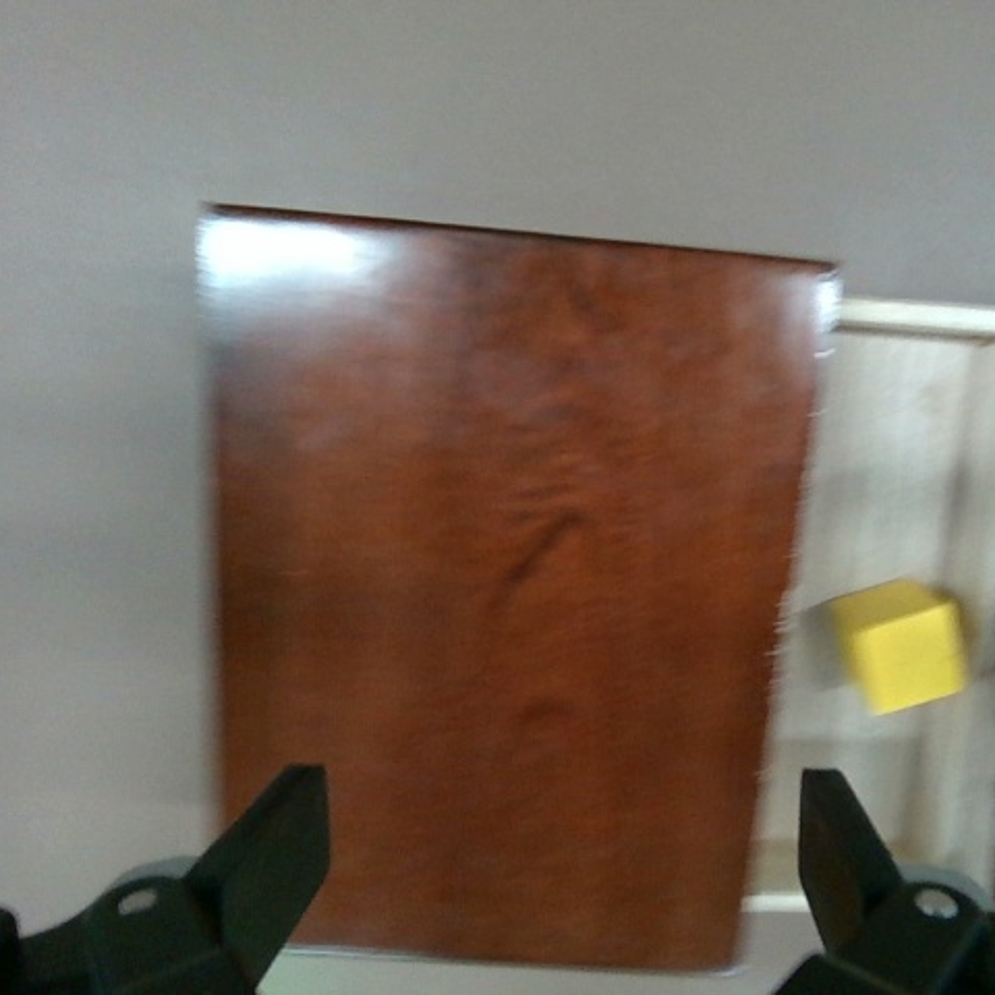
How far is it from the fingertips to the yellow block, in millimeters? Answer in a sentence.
The yellow block is located 292 mm from the end effector's fingertips.
